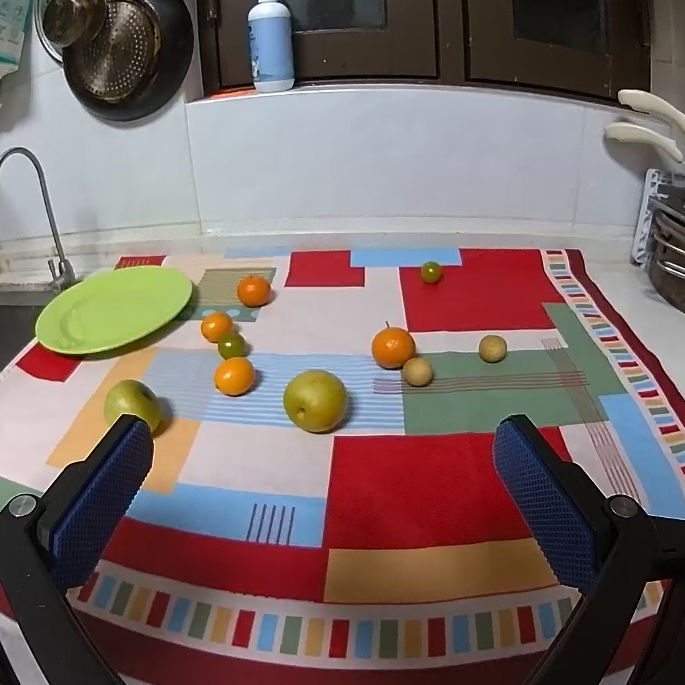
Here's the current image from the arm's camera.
(1) Tell me the distance from the viewpoint to the lime-green plate. (in millimetres) Reply in plain English.
Solution: Seen from the camera, the lime-green plate lies at a depth of 499 mm.
(2) Guess how far the orange seen at (393, 345) is from the lens. (in millimetres) Reply in plain English.
Solution: The camera is separated from the orange seen at (393, 345) by 365 mm.
(3) How far should the jaws open to grab the orange seen at (393, 345) in millimetres? Reply in plain English.
Solution: The real-world width of the orange seen at (393, 345) is close to 37 mm.
